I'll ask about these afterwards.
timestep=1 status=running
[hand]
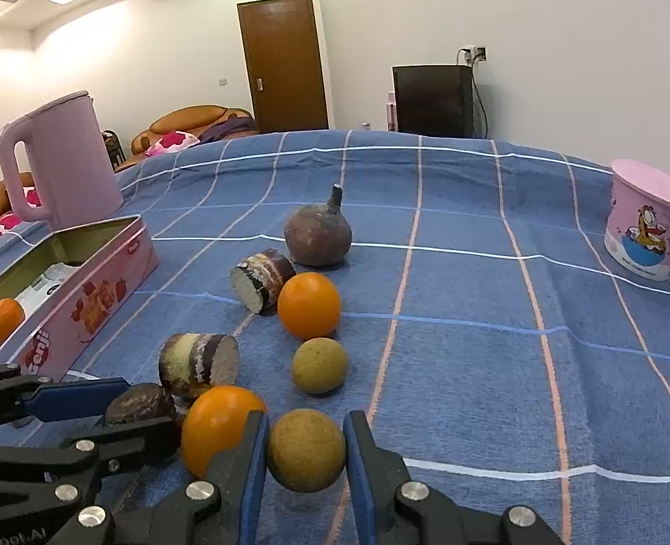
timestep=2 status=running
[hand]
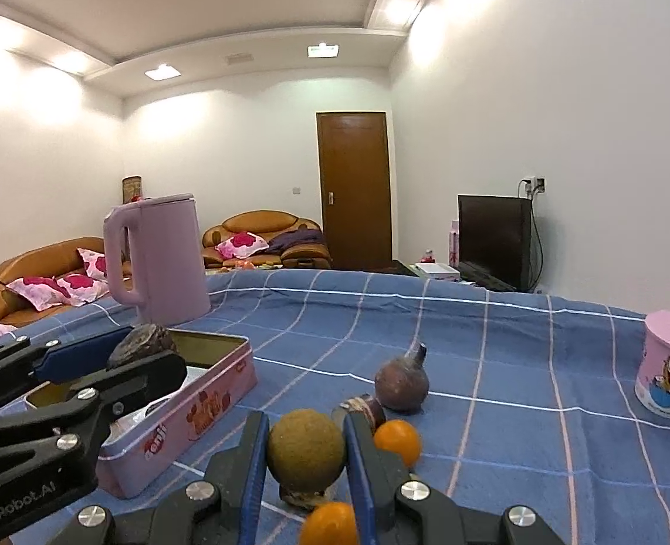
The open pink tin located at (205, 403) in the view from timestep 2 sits 27 centimeters from the camera.
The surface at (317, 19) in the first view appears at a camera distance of 367 centimeters.
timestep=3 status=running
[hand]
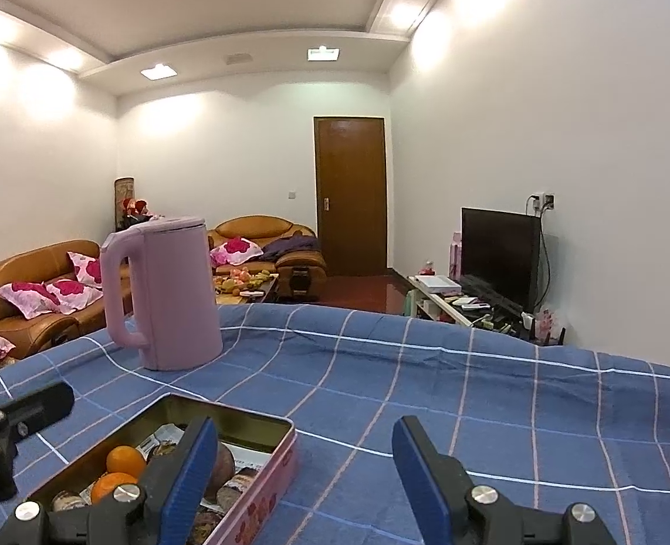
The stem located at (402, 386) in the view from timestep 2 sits 29 centimeters from the camera.
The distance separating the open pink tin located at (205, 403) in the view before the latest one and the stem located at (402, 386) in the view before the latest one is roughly 17 centimeters.
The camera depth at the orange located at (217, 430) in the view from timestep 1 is 12 centimeters.
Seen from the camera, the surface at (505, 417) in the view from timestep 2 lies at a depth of 27 centimeters.
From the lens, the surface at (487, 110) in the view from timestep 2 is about 196 centimeters away.
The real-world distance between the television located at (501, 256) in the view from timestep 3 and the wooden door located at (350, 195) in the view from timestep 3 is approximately 298 centimeters.
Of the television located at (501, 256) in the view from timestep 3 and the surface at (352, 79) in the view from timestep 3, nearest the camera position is the television located at (501, 256) in the view from timestep 3.
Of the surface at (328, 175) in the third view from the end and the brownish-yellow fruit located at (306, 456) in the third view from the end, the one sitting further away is the surface at (328, 175) in the third view from the end.
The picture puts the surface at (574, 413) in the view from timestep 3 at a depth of 33 centimeters.
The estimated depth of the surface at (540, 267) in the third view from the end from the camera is 24 centimeters.
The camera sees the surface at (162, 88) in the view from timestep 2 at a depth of 406 centimeters.
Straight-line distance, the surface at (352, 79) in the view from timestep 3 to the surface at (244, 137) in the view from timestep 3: 158 centimeters.
